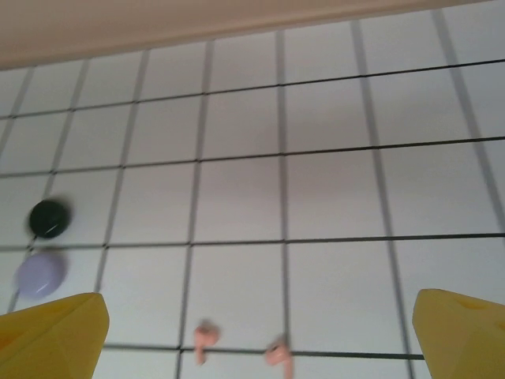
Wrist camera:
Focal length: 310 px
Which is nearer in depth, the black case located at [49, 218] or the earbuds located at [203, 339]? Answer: The earbuds.
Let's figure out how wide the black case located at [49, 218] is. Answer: 4.6 cm.
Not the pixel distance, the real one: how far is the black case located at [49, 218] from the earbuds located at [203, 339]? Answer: 22.7 cm.
